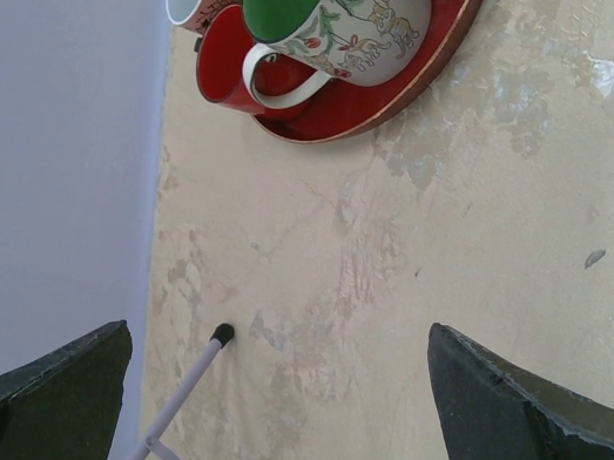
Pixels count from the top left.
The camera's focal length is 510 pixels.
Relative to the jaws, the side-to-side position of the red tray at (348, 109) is 0.05 m right.
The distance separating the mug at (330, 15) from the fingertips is 0.26 m.
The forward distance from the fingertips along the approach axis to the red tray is 0.31 m.
